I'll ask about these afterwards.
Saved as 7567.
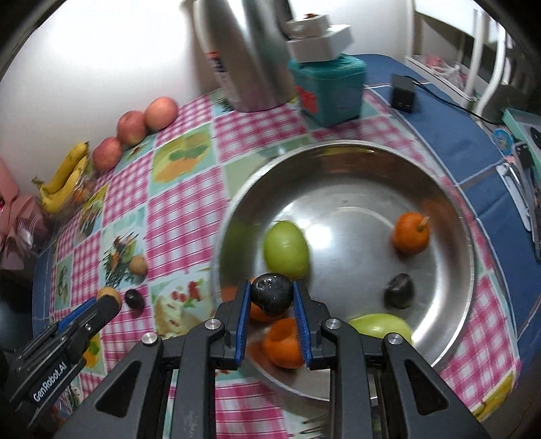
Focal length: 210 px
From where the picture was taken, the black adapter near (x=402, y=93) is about 196 mm away.
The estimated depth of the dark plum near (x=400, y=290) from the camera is 129 mm.
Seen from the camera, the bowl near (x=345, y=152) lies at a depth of 182 mm.
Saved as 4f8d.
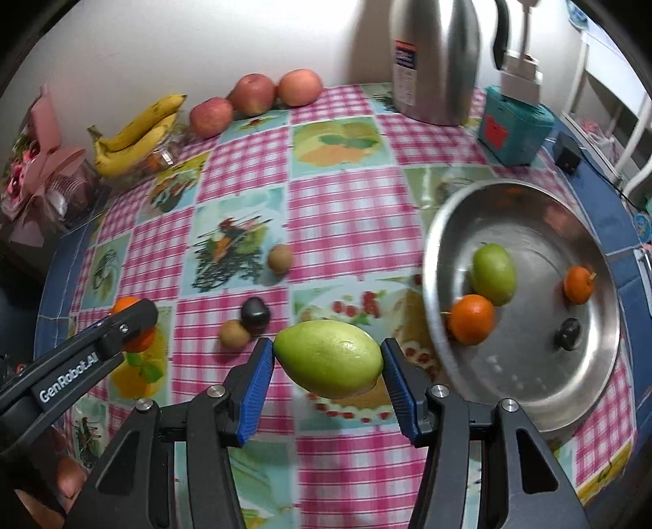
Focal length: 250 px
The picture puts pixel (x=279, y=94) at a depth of 307 mm.
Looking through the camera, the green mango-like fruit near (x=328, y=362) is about 98 mm away.
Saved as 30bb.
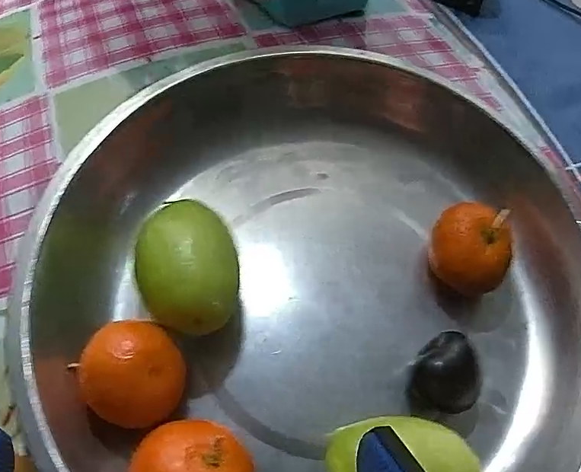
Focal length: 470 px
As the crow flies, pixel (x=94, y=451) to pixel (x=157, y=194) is 108 mm.
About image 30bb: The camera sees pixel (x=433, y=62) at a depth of 260 mm.
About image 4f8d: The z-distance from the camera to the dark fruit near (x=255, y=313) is 181 mm.
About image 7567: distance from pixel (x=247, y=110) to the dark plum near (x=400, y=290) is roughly 311 mm
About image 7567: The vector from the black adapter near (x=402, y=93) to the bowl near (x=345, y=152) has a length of 163 mm.
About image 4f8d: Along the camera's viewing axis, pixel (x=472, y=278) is 170 mm out.
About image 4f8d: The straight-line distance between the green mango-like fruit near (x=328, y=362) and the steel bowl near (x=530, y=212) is 246 mm.
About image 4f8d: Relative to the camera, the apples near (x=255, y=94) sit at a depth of 299 mm.
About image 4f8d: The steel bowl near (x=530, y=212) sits 183 mm from the camera.
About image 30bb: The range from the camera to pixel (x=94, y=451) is 128 mm.
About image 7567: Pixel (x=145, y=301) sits 200 mm from the camera.
